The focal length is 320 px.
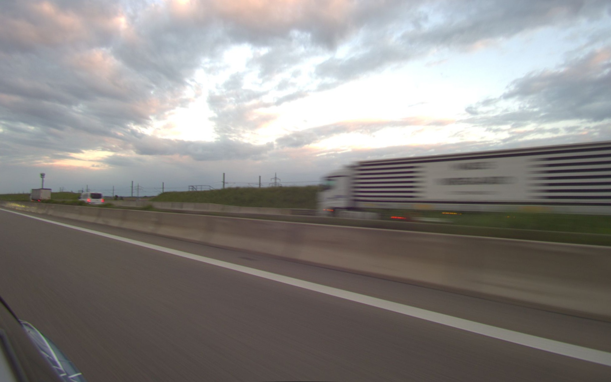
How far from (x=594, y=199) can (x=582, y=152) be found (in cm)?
189

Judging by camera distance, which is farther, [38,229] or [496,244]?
[38,229]

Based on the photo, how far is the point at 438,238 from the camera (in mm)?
5011

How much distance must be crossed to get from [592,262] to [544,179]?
481 inches

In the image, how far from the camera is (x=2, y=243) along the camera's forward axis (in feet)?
33.3

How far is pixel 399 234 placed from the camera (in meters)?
5.46

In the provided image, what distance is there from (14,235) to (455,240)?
15770 millimetres

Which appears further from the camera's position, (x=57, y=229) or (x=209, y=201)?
(x=209, y=201)

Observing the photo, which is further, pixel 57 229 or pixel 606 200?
pixel 57 229

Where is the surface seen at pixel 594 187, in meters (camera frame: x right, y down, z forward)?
(11.73, -0.08, 12.68)

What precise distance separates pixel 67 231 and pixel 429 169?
17611 millimetres

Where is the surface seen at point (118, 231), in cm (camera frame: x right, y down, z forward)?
(-767, 170, 1335)

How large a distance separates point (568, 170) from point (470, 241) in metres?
12.2

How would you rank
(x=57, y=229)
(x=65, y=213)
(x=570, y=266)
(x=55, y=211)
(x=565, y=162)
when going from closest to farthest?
1. (x=570, y=266)
2. (x=565, y=162)
3. (x=57, y=229)
4. (x=65, y=213)
5. (x=55, y=211)

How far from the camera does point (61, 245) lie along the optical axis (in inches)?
385

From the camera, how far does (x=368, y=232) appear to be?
5.85 metres

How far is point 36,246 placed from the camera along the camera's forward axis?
9493mm

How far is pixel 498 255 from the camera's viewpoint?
14.6 feet

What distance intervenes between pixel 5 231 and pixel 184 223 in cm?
991

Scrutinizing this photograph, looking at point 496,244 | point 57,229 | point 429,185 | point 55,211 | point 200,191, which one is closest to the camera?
point 496,244

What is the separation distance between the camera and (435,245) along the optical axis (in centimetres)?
502

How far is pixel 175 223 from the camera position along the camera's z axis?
1084 cm

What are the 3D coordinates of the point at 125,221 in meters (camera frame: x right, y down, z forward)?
(-7.65, 1.33, 13.89)
